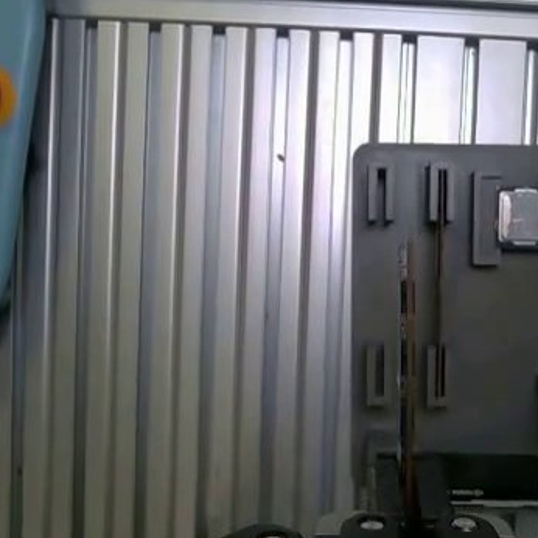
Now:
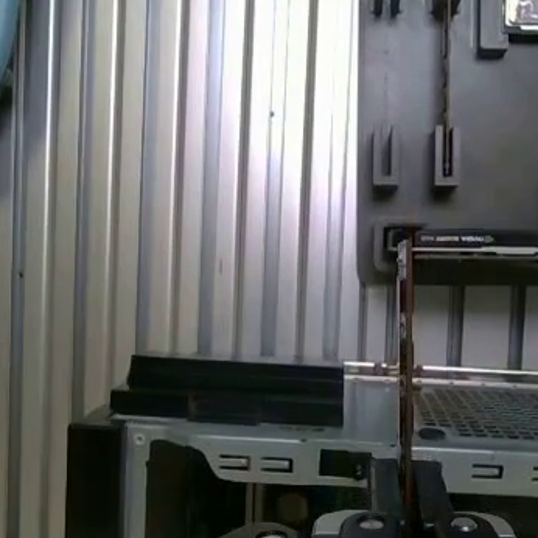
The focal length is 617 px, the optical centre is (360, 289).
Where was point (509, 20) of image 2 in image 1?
[501, 236]
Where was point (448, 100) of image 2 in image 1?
[440, 314]
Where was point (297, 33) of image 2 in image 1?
[291, 241]
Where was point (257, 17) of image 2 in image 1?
[251, 226]
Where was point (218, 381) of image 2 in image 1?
out of view
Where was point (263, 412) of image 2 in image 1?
out of view
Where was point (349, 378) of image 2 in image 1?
out of view
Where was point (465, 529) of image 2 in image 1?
on the gripper
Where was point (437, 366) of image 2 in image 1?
out of view
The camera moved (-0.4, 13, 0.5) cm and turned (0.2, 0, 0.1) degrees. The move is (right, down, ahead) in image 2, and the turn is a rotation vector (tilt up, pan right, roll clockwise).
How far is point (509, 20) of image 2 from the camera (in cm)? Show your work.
Same point in image 1: (501, 236)
Lens distortion: small
Corrected for the turn = (501, 236) rotated by (-0.2, 0, -0.1) degrees = (501, 238)
Disparity in y = 238 - 20 = 218 px
Pixels from centre = 238 - 289 = -51 px
Depth = (focal length * move down - pixels from centre * move ahead) / disparity = (617 * 13 - (-51) * 0.5) / 218 = (8021 - (-25.5)) / 218 = 8046.5 / 218 = 36.9 cm
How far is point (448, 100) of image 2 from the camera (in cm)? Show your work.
Same point in image 1: (440, 314)
Lens distortion: small
Corrected for the turn = (440, 314) rotated by (-0.2, 0, -0.1) degrees = (440, 316)
Disparity in y = 316 - 100 = 216 px
Pixels from centre = 316 - 289 = 27 px
Depth = (focal length * move down - pixels from centre * move ahead) / disparity = (617 * 13 - 27 * 0.5) / 216 = (8021 - 13.5) / 216 = 8007.5 / 216 = 37.1 cm
